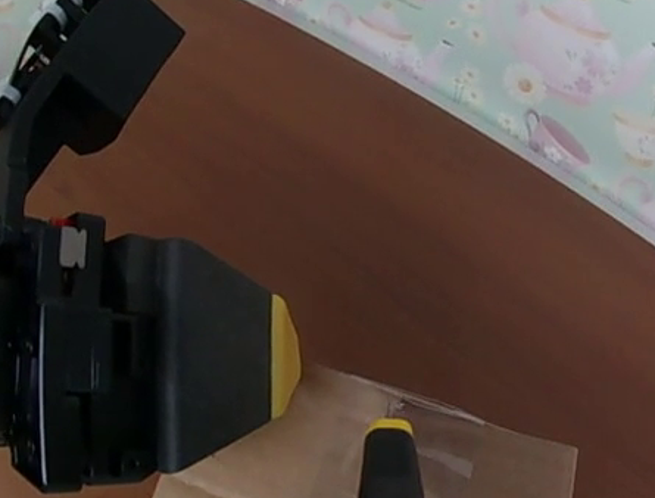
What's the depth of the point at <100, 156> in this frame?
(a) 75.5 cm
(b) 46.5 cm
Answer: b
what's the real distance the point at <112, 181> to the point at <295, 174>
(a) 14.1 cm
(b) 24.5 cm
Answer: a
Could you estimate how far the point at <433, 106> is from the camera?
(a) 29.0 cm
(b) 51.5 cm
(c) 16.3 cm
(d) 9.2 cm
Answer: b
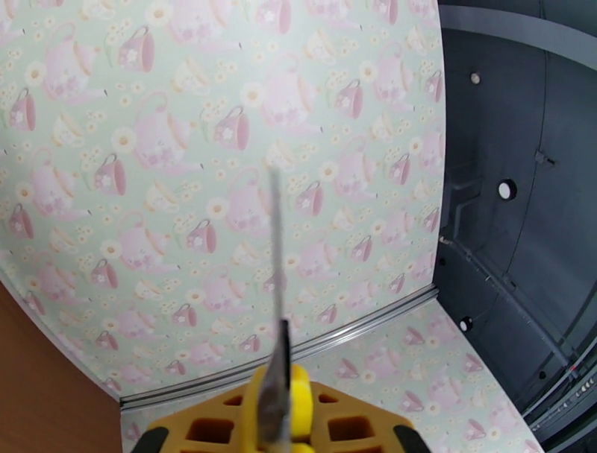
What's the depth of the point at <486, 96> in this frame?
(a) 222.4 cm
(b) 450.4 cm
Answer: a
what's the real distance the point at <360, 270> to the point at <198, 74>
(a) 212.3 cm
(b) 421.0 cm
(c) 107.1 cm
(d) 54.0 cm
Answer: d
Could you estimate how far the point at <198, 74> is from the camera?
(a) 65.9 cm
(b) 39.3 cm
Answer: b
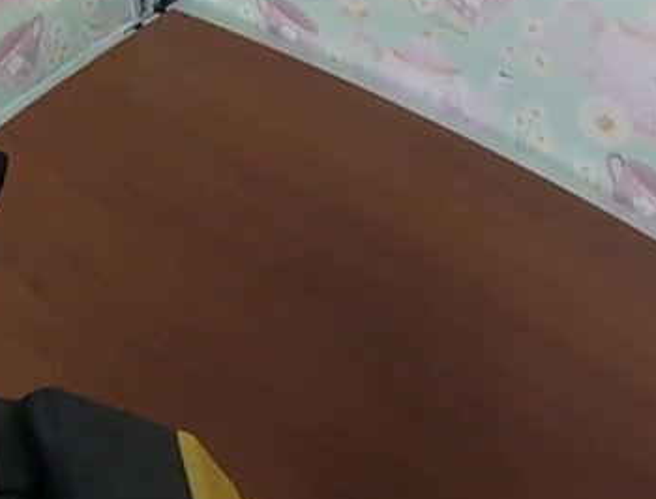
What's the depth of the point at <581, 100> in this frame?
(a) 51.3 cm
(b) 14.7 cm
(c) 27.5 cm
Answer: a
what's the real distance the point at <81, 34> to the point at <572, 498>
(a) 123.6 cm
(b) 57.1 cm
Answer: b
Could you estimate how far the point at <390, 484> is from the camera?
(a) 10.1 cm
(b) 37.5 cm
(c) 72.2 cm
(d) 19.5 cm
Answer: b
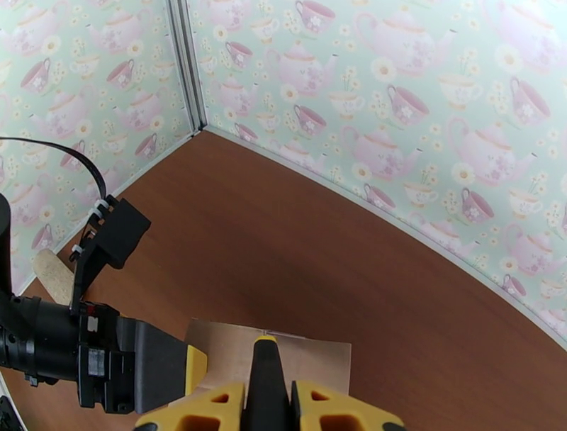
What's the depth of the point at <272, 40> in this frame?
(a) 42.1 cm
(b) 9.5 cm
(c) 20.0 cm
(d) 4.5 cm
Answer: a
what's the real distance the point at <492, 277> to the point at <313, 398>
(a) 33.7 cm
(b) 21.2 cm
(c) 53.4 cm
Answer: c
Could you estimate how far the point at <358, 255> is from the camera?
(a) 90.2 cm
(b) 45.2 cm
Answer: b
